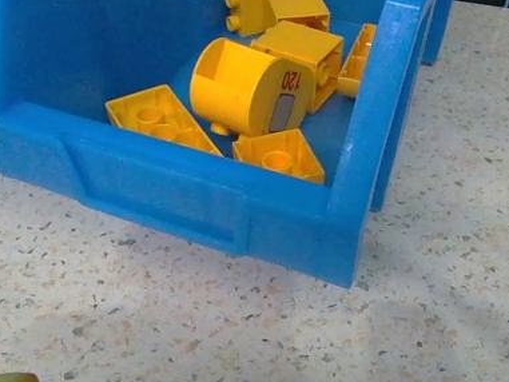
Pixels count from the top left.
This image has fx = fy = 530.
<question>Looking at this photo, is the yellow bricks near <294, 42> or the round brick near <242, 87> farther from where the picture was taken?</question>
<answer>the yellow bricks</answer>
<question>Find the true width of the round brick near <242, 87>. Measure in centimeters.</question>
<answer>3.8 cm</answer>
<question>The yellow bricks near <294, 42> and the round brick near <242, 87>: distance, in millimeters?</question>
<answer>66 mm</answer>
